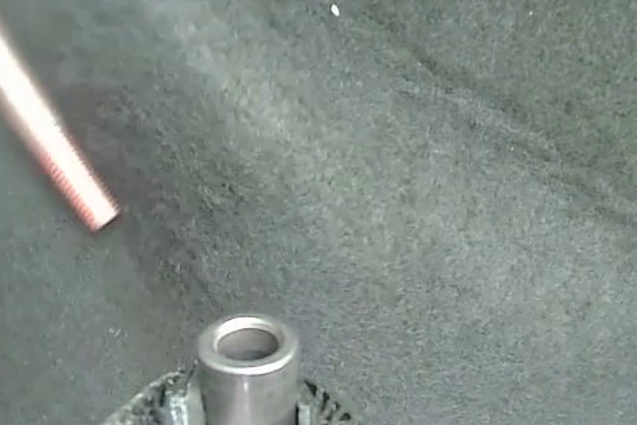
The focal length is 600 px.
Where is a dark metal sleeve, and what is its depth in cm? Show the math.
Pixel: (247, 397)
Opposite edges: (206, 412), (296, 412)
Span in the image = 296 - 206 = 90 px
Actual span ≈ 1.8 cm
Distance from the camera = focal length × actual span / span in the image = 600 × 1.8 / 90 = 12.0 cm
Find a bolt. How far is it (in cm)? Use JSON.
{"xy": [38, 121], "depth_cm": 17.8}
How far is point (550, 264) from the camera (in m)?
0.197
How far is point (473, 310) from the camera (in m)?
0.200
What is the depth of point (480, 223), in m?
0.193
